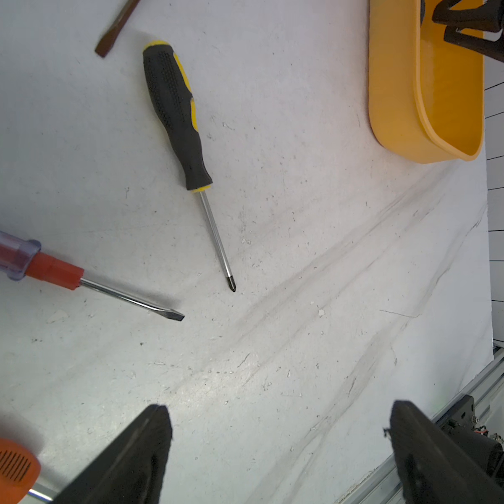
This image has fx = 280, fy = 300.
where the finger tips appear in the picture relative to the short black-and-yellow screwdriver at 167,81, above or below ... Below.
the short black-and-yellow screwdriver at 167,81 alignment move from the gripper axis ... Left: 6.0 cm, then up: 9.7 cm.
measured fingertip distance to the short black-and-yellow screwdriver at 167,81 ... 17.3 cm.
